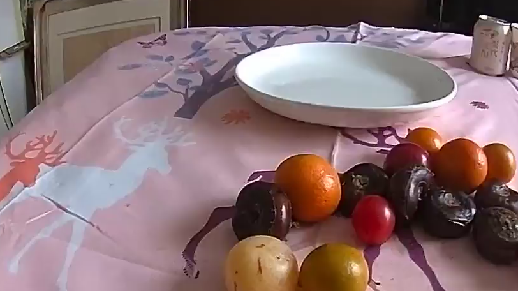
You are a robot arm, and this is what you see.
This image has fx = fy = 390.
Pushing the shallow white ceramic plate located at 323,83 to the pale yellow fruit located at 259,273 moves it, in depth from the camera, closer
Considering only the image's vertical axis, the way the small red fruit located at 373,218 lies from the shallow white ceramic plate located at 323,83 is down.
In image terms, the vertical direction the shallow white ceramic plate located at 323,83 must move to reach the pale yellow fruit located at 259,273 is down.
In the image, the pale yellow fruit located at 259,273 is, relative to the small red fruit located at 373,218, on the left.
